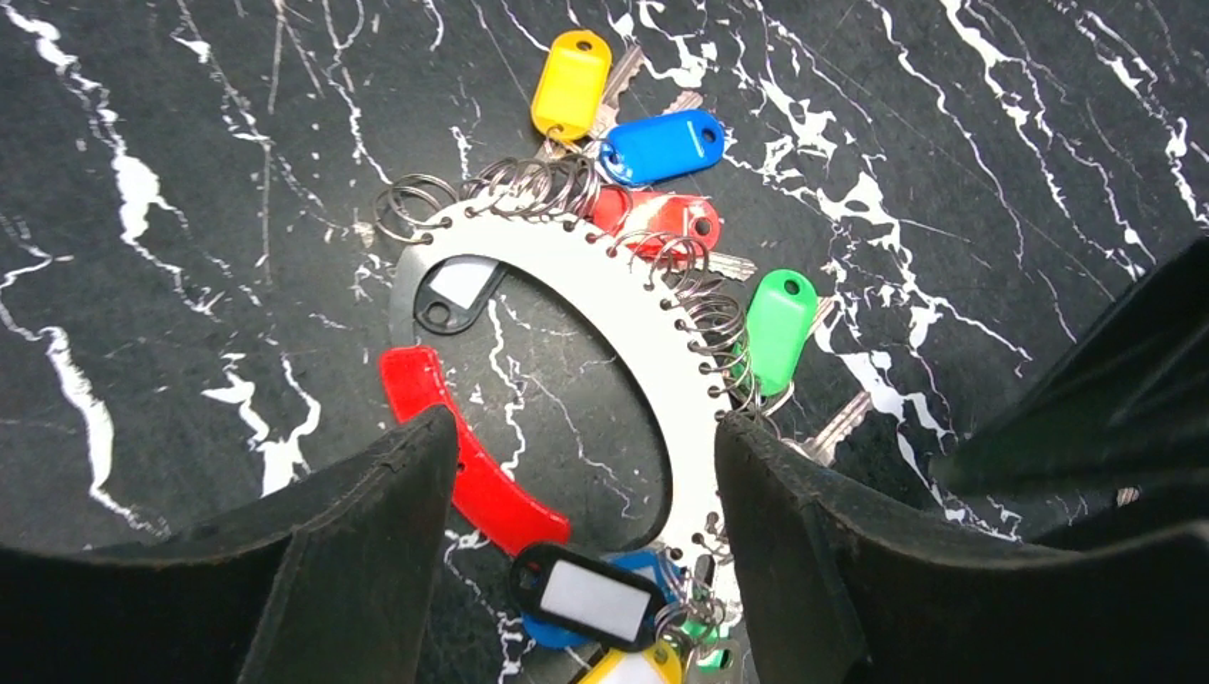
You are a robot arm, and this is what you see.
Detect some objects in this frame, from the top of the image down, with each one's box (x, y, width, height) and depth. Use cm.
yellow key tag: [530, 30, 82, 112], 21.7 cm
silver key: [589, 44, 55, 96], 22.6 cm
blue key tag: [600, 110, 124, 77], 21.5 cm
red key tag: [593, 185, 128, 74], 20.9 cm
white curved key holder: [391, 200, 350, 423], 19.7 cm
silver key: [672, 251, 86, 31], 21.8 cm
black key tag: [415, 256, 91, 79], 19.6 cm
green key tag: [747, 269, 71, 127], 21.2 cm
red key tag: [379, 346, 191, 210], 18.3 cm
silver key: [803, 390, 70, 77], 21.0 cm
black key tag: [509, 543, 158, 110], 17.7 cm
blue key tag: [522, 549, 154, 101], 18.7 cm

